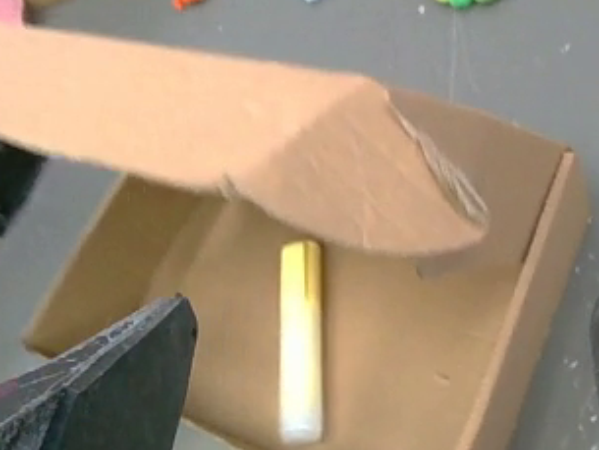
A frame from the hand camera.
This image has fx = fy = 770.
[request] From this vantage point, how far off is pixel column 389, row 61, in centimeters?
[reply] 51.6
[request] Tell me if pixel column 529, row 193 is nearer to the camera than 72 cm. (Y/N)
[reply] Y
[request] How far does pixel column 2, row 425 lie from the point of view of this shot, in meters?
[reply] 0.090
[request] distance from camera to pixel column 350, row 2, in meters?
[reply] 0.561
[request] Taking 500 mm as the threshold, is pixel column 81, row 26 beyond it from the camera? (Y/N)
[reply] Y
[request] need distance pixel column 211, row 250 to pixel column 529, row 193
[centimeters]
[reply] 23.1
